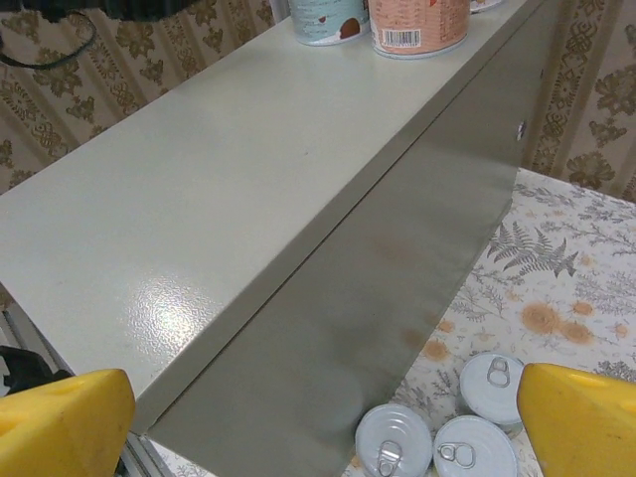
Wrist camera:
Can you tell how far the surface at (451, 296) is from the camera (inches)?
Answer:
20.7 inches
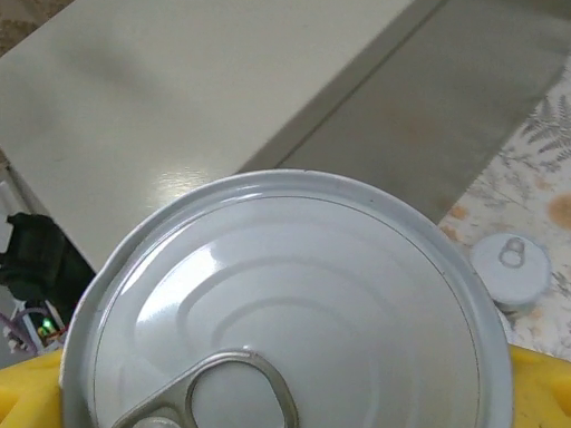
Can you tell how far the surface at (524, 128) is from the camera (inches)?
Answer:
21.9 inches
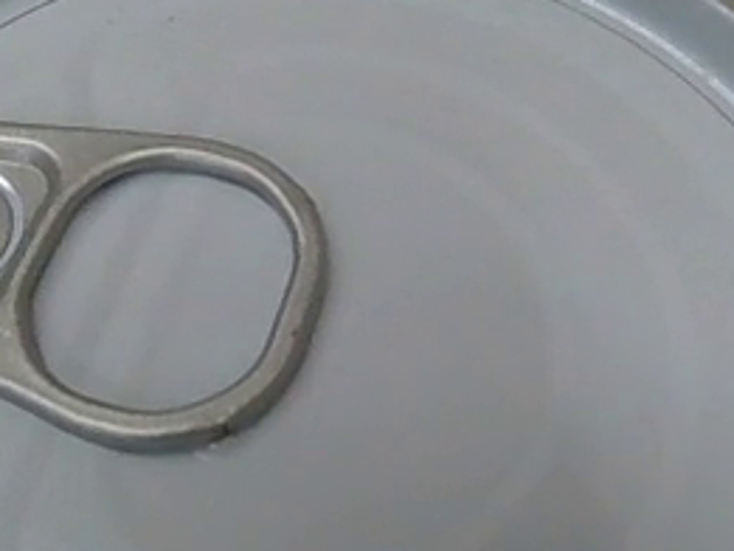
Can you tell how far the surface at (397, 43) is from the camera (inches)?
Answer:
2.8 inches
